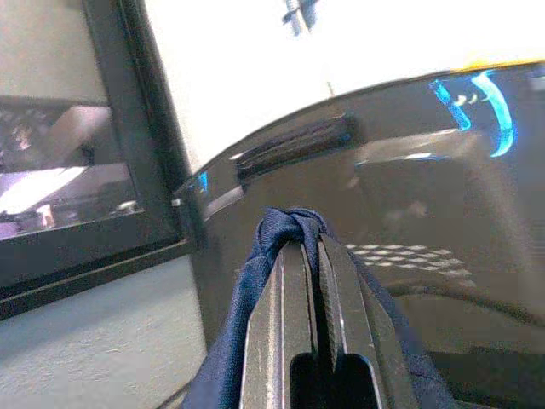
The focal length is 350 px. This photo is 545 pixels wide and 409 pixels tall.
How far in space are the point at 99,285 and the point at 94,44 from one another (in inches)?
17.51

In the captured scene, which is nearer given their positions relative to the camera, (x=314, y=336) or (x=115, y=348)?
(x=314, y=336)

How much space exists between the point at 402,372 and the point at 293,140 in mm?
309

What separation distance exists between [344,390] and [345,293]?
0.02m

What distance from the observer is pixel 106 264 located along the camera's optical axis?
1.822 feet

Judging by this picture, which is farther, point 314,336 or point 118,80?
point 118,80

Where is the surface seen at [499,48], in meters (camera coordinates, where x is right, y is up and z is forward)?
(0.241, 0.162, 0.366)

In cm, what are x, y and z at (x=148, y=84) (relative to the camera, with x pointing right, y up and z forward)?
(-24.8, 23.1, 68.9)

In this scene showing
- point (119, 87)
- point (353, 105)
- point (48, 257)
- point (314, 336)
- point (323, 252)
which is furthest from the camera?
point (119, 87)

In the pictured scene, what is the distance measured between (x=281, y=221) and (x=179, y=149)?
63.2 centimetres

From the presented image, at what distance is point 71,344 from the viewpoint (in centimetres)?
52.9

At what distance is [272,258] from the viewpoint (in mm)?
99

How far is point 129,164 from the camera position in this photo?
64.0 centimetres

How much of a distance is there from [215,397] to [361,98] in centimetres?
29.5

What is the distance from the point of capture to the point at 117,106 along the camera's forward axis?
654 millimetres

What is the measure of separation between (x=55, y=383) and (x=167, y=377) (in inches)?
7.14

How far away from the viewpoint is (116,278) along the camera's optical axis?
0.57 m

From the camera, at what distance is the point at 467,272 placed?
0.993ft

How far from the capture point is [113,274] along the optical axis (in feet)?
1.85

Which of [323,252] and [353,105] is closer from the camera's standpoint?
[323,252]

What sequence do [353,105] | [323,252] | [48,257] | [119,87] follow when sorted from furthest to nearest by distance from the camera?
[119,87]
[48,257]
[353,105]
[323,252]

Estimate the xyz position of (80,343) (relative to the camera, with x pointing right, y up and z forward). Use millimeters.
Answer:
(-302, -224, 539)

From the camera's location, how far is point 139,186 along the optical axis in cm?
63.8
